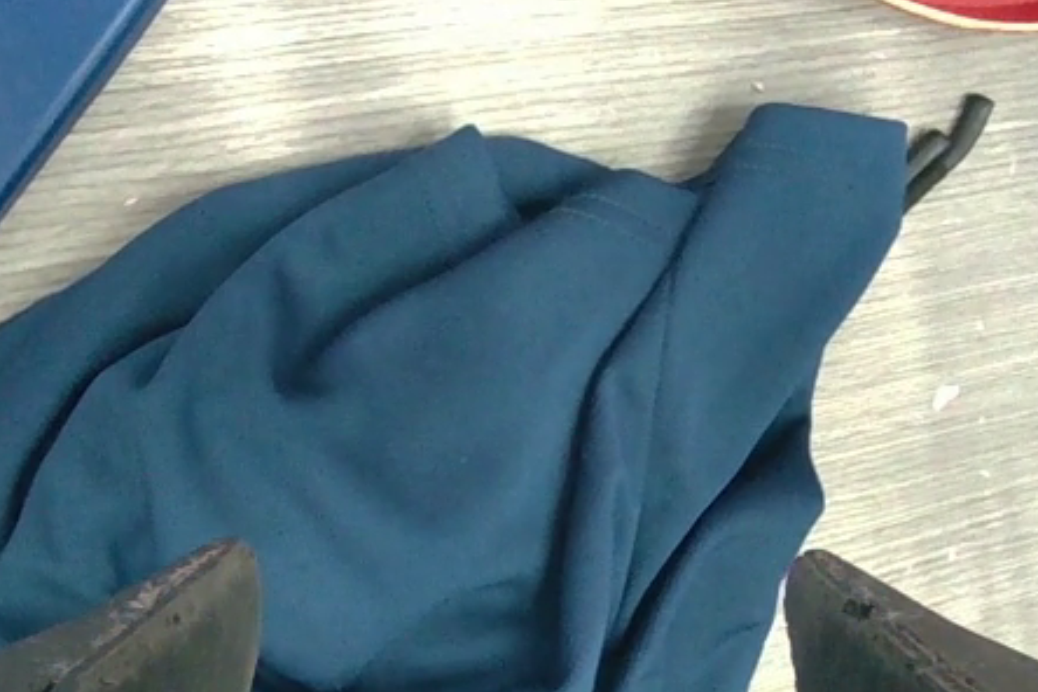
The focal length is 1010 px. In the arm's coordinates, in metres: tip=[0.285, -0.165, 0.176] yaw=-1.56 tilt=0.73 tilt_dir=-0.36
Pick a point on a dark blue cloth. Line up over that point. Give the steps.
Dark blue cloth: pixel (436, 370)
Going straight down, the gripper lands at: (388, 430)
Error right in the picture ~ 0.013 m
Error up in the picture ~ 0.014 m
Picture right, in the arm's axes = (cos(yaw), sin(yaw)) = (cos(-1.56), sin(-1.56)) = (0.011, -1.000)
Picture up, in the arm's axes = (-sin(yaw), cos(yaw)) = (1.000, 0.011)
Move = error right * picture right + error up * picture up = 0.013 * (0.011, -1.000) + 0.014 * (1.000, 0.011) = (0.014, -0.013) m
Target = tip + move = (0.285, -0.165) + (0.014, -0.013) = (0.299, -0.178) m
Length of the move = sqrt(0.014**2 + (-0.013)**2) = 0.019 m
Lined up before the move (within 0.02 m)? 0.019 < 0.02, so yes
